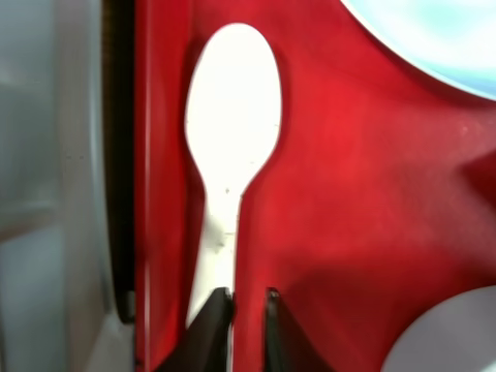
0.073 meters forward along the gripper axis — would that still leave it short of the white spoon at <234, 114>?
no
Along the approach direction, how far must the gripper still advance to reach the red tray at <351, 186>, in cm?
around 4.5 centimeters
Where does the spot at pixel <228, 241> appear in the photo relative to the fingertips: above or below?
above
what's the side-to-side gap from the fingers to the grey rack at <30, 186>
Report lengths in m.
0.048 meters to the left
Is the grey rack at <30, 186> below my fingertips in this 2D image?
no
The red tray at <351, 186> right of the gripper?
yes
